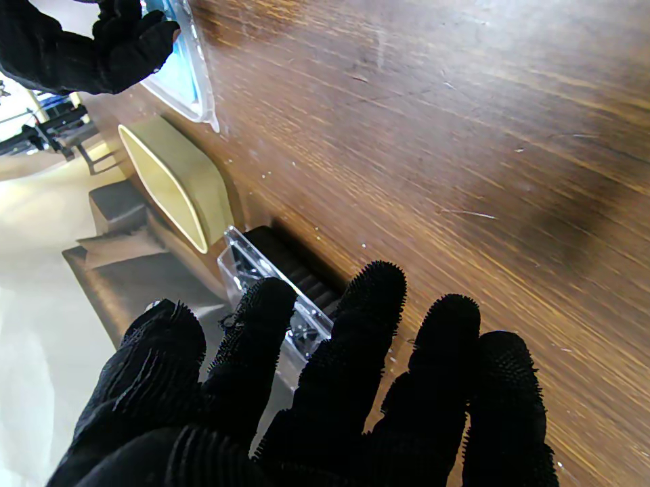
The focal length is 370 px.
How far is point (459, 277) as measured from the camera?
18.6 centimetres

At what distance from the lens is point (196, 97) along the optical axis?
0.297m

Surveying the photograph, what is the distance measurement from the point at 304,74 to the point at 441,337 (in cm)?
14.2

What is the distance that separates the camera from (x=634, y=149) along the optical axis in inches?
4.28

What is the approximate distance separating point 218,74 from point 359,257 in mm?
160

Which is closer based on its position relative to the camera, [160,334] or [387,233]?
[160,334]

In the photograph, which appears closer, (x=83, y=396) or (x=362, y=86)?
(x=362, y=86)

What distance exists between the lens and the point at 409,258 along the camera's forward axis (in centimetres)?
20.6

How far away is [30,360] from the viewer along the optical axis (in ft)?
1.822

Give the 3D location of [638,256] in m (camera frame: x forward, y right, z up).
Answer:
(0.122, 0.093, -0.004)

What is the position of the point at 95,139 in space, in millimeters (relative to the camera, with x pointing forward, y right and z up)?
(904, -598, 272)

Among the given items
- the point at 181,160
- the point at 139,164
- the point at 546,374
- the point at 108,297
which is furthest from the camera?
the point at 108,297

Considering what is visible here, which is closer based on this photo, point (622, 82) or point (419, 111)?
point (622, 82)

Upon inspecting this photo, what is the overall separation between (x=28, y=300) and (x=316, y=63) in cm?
74.6

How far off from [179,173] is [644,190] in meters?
0.322

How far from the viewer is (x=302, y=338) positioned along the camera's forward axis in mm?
276

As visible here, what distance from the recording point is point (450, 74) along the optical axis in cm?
13.5

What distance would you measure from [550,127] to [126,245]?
78.4 cm

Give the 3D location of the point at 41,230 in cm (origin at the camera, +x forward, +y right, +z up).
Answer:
(75.5, -63.5, 2.9)

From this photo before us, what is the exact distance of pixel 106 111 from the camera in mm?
638

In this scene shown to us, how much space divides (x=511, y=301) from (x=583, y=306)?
0.028 m

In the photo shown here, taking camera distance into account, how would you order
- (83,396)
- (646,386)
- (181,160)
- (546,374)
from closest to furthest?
(646,386) < (546,374) < (181,160) < (83,396)

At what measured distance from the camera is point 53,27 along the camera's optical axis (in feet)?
0.678
